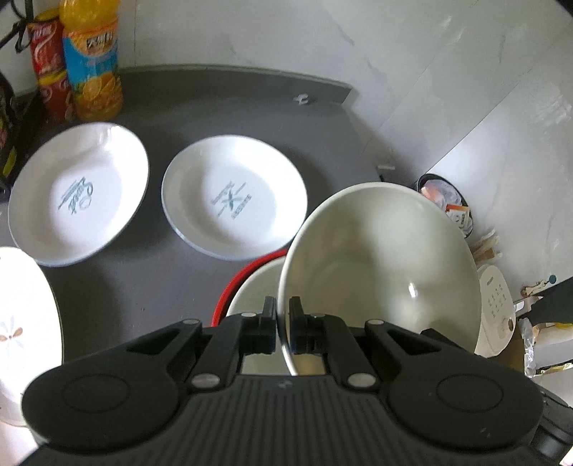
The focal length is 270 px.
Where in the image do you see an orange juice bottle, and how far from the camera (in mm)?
(93,61), 212 mm

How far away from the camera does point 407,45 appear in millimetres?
380

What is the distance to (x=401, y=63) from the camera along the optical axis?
428 mm

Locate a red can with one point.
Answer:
(48, 72)

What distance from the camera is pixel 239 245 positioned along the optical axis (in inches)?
11.55

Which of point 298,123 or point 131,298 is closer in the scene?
point 131,298

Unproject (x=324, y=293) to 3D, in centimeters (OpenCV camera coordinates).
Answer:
(2.9, 3.9, 18.5)

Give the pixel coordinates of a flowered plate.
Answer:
(22, 322)

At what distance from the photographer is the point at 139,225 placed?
273 mm

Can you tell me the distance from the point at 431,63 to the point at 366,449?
0.653m

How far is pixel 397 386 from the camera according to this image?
0.177 ft

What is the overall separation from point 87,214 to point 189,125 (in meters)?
0.196

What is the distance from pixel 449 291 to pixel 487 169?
2.531ft

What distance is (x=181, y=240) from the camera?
283 mm

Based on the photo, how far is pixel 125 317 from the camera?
0.229 metres

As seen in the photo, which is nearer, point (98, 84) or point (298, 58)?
point (98, 84)

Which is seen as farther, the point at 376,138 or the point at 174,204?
the point at 376,138

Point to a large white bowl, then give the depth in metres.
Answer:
(380, 272), 0.196 metres

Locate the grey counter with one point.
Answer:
[222,104]

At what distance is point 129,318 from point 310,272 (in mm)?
193

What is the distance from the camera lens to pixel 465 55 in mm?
394

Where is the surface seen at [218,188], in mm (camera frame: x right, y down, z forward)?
(-81, -62, 320)

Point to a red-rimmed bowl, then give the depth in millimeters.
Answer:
[225,295], 195 millimeters
